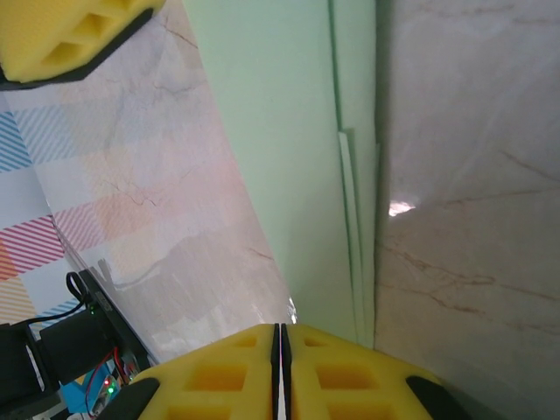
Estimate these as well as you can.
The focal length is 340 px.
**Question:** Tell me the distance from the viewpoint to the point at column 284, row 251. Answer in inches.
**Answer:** Estimated at 3.3 inches.

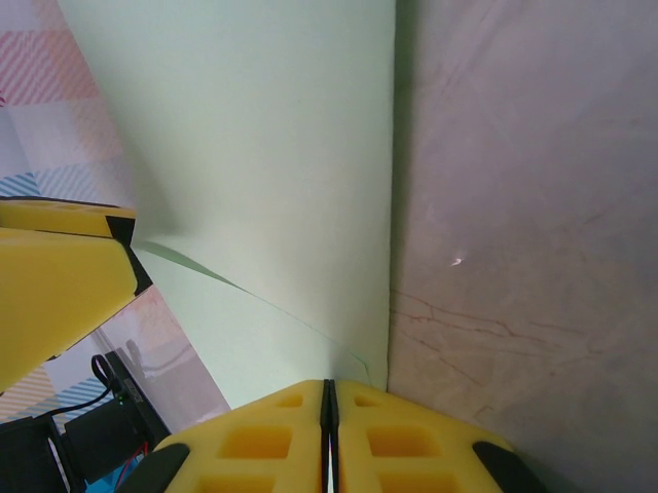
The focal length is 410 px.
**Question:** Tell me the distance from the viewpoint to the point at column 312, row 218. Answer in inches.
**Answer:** Estimated at 3.2 inches.

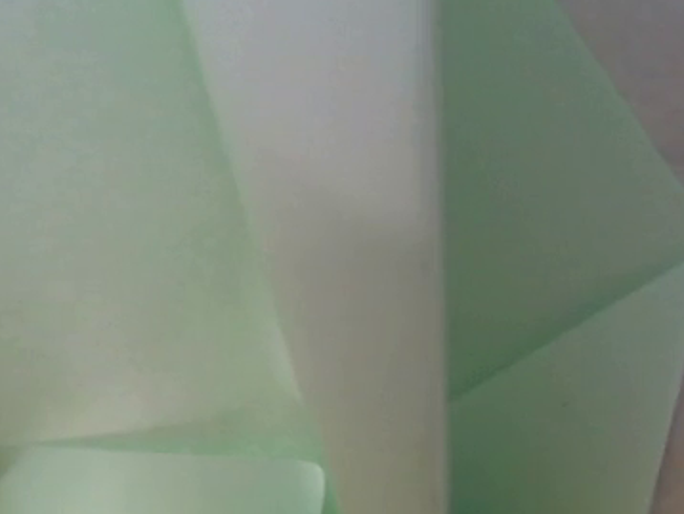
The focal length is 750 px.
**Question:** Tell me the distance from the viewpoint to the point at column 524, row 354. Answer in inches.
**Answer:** Estimated at 3.1 inches.

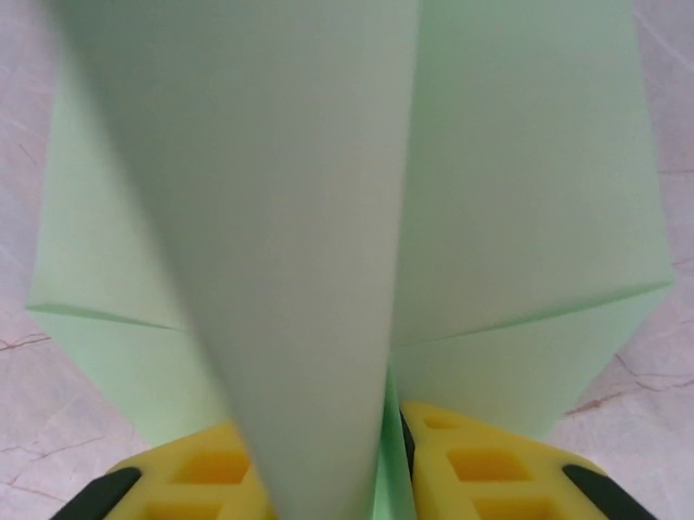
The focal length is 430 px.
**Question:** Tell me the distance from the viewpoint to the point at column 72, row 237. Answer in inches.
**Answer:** Estimated at 3.3 inches.

